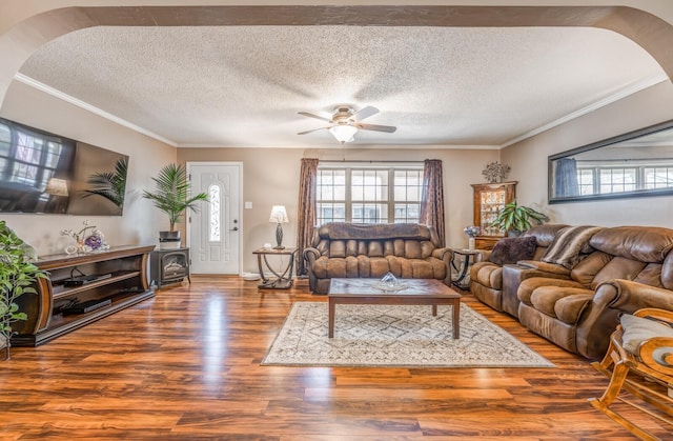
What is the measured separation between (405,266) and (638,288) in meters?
2.57

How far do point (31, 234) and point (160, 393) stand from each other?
2.40 meters

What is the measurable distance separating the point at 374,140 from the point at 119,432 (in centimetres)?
477

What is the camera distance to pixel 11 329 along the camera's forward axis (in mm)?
2396

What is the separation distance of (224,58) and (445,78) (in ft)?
6.52

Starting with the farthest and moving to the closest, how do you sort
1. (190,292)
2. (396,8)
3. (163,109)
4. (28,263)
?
(190,292) > (163,109) > (28,263) > (396,8)

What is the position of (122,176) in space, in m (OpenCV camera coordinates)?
(-2.86, -0.59, 4.16)

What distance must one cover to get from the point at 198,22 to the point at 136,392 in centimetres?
218

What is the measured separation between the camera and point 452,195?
570cm

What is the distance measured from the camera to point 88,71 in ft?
9.30

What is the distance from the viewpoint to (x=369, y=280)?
3.42 meters

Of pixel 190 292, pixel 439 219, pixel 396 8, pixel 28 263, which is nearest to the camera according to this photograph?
pixel 396 8

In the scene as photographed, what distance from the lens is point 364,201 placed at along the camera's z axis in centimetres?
582

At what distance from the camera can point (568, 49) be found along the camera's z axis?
2428 millimetres

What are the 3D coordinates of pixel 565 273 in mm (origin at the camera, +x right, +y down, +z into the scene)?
(2331, 536, 3180)

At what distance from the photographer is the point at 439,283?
325cm

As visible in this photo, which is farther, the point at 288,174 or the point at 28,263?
the point at 288,174

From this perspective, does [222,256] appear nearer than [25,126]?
No

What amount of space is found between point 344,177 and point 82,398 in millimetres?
4654

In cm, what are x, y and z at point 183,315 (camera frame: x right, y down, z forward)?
(-172, 106, 350)

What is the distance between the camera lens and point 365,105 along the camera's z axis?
3635 mm

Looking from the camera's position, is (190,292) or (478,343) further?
(190,292)

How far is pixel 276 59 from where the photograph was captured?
2.60 metres
